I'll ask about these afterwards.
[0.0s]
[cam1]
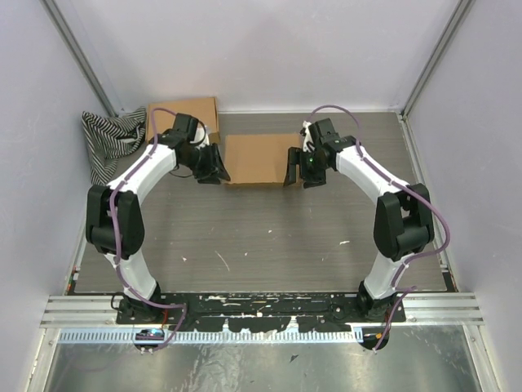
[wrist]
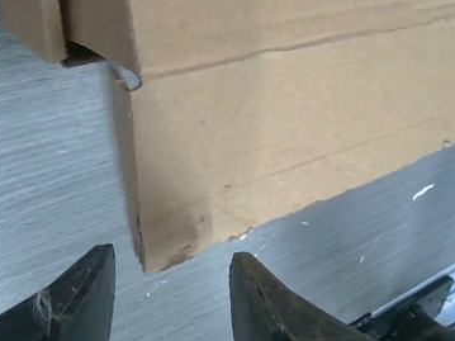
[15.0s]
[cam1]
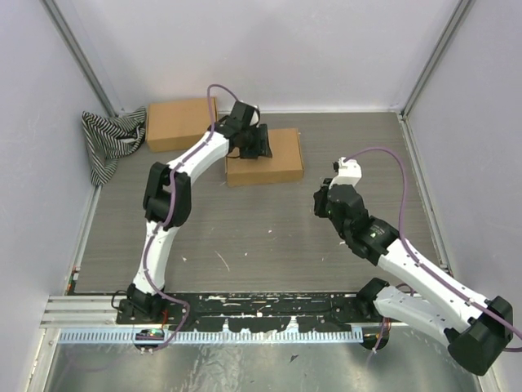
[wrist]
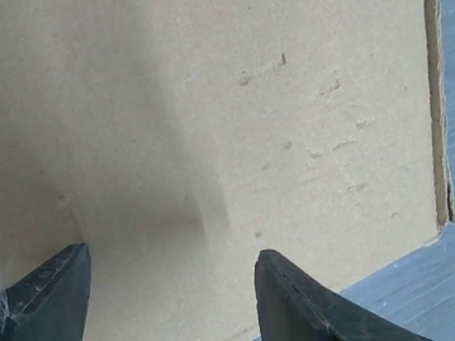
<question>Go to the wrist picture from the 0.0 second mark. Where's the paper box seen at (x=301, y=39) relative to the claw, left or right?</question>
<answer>Easy: right.</answer>
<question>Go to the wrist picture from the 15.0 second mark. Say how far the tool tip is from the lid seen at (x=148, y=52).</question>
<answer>Looks like 5.9 cm.</answer>
